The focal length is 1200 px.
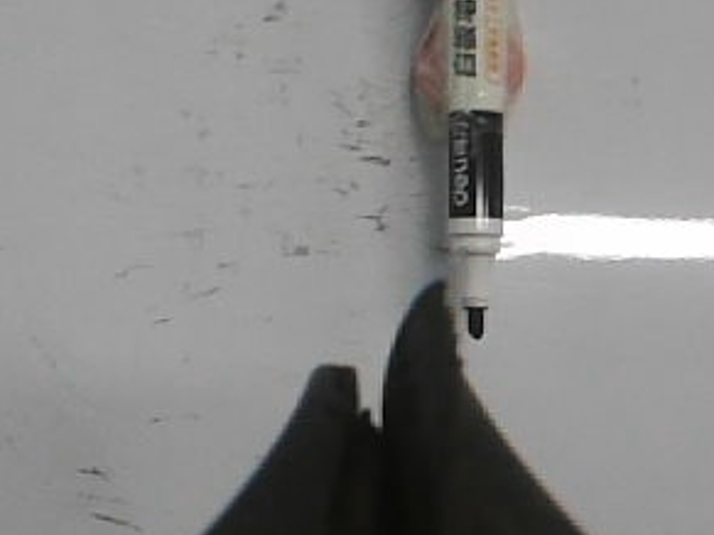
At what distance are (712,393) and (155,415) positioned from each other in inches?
5.93

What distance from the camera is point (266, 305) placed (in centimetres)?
33.3

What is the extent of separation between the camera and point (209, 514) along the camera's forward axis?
13.05 inches

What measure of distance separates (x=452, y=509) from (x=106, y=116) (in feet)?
0.871

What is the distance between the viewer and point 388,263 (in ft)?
1.088

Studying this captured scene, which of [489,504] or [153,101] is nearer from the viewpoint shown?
[489,504]

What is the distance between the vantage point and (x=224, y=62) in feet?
1.101

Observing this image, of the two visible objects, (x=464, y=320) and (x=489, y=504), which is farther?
(x=464, y=320)

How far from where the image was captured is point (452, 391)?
0.359 feet

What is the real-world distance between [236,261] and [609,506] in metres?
0.120

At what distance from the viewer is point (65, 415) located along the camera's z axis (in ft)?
1.097

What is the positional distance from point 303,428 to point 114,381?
22.9 cm

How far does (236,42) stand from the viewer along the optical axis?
0.336m

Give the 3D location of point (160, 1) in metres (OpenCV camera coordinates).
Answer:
(-0.055, -0.075, 0.337)

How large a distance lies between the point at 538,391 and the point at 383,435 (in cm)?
21.2

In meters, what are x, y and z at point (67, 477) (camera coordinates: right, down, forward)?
(-0.078, 0.056, 0.333)

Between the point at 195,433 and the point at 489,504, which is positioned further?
the point at 195,433

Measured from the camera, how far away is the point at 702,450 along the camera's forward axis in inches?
12.79

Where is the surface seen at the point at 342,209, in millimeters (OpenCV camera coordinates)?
(-4, -16, 333)

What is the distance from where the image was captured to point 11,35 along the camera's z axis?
33.9cm

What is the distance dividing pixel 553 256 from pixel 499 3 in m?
0.071
